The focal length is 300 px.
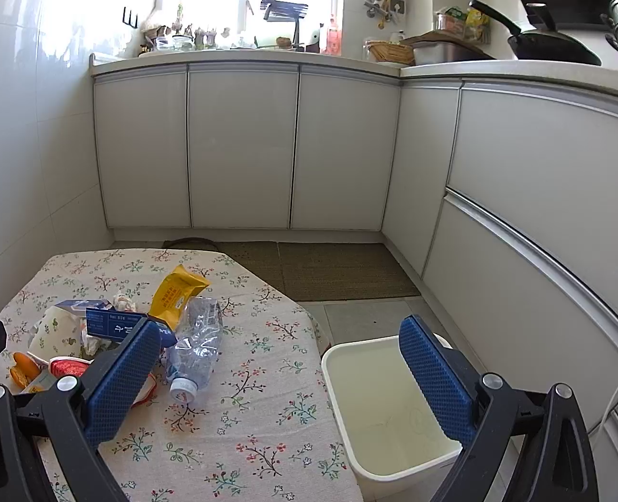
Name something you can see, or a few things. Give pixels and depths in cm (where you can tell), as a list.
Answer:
- brown mat [333, 271]: 111.3 cm
- white bin [381, 415]: 54.0 cm
- crushed clear bottle [195, 348]
- yellow packet [175, 293]: 45.7 cm

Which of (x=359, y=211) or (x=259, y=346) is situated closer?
(x=259, y=346)

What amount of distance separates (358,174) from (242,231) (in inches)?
20.77

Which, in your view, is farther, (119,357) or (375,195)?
(375,195)

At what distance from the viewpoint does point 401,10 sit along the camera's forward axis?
48.53 inches

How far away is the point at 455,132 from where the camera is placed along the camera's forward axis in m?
0.72

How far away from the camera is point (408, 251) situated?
104.2 cm

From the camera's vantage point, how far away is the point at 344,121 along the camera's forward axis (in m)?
1.03

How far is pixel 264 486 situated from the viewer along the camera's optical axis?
23.2 centimetres

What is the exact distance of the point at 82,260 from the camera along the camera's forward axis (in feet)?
1.72

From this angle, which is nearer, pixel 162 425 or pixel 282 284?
pixel 162 425

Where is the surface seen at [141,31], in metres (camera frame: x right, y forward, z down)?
(-0.863, 1.057, -1.178)

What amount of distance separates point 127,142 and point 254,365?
995 mm

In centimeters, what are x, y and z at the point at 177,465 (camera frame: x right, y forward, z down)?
(-13.3, 23.3, 23.5)

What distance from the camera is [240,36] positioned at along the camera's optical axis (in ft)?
4.18

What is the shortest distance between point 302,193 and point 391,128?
0.45 metres

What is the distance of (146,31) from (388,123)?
136.4cm

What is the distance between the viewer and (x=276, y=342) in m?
0.43
